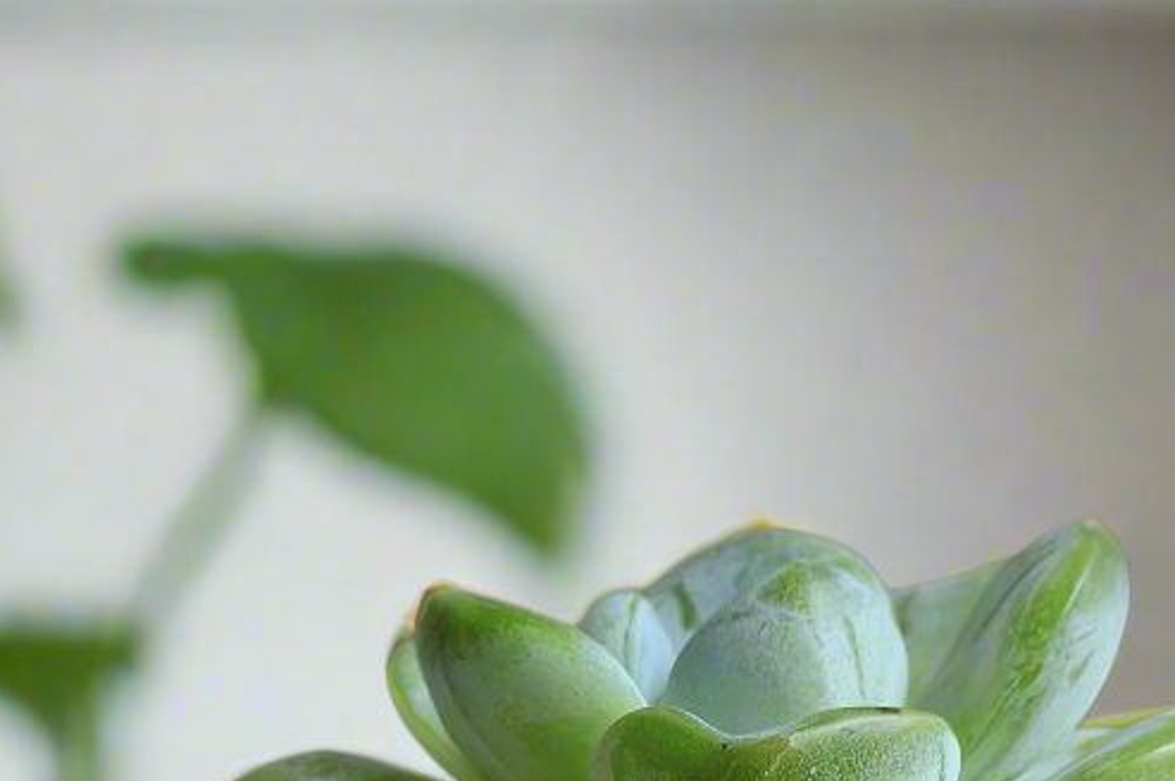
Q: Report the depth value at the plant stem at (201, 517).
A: Somewhere near 602 millimetres.
